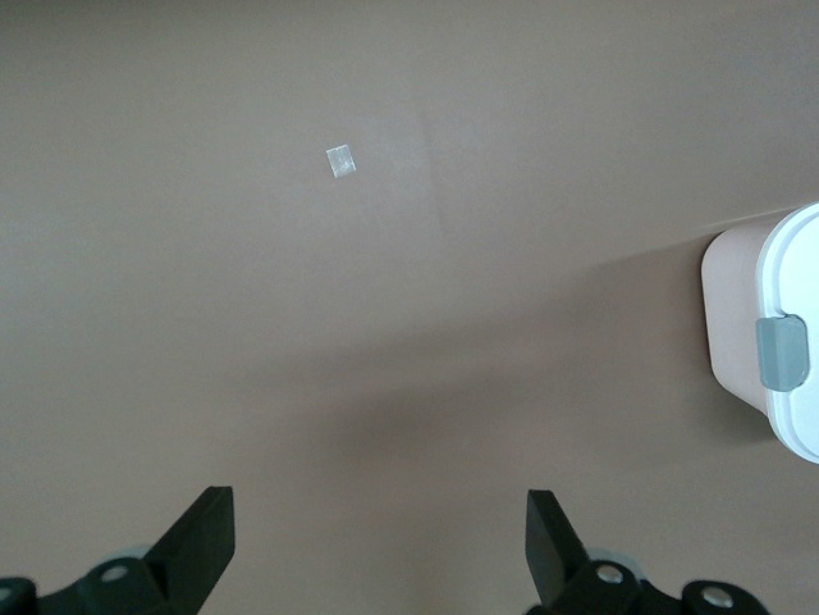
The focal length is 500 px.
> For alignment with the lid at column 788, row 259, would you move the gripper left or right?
I'm going with right.
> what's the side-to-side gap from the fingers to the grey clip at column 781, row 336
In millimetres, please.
It comes to 321 mm right.
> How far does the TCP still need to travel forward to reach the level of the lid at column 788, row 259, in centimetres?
It's 25 cm.
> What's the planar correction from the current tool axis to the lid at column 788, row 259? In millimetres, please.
The gripper should go 321 mm right and 85 mm up.
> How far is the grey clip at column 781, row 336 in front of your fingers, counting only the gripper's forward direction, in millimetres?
Roughly 254 mm.
